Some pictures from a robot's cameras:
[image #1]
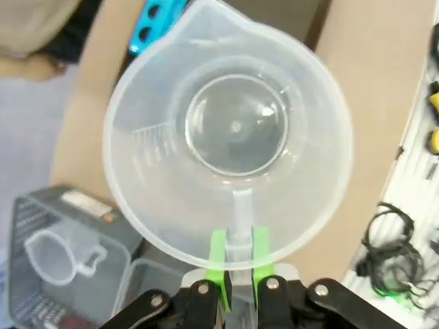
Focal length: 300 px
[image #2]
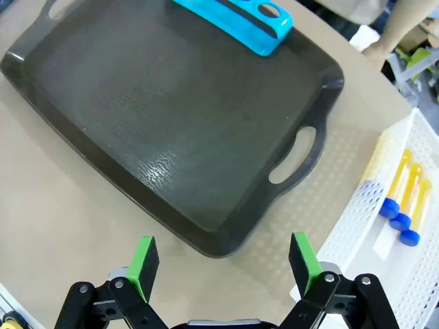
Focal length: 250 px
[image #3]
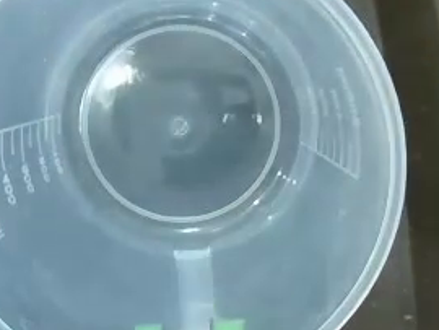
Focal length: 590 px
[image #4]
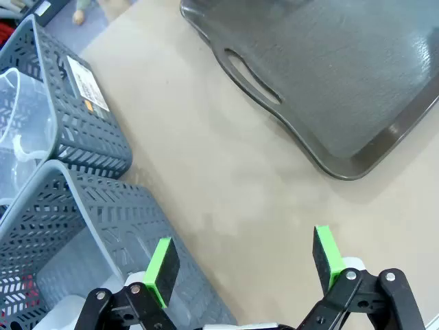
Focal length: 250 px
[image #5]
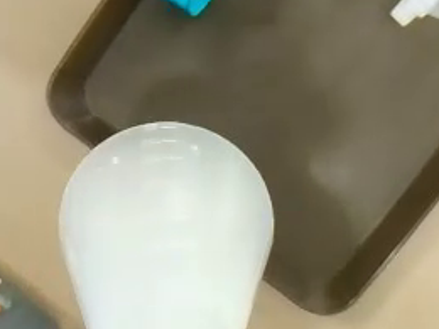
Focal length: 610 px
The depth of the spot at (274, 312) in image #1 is 9cm.
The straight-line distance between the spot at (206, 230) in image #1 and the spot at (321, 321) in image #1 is 7cm.
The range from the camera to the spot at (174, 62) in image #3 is 20cm.
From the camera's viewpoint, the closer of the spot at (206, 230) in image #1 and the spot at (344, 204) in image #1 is the spot at (206, 230) in image #1.
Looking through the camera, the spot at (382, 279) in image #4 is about 8cm away.
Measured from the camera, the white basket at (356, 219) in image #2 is 24cm away.
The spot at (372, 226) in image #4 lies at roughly 21cm from the camera.
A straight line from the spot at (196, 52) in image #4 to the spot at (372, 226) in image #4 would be 27cm long.
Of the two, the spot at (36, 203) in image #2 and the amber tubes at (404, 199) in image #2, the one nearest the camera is the spot at (36, 203) in image #2.
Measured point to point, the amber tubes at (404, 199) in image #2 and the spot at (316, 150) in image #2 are 17cm apart.
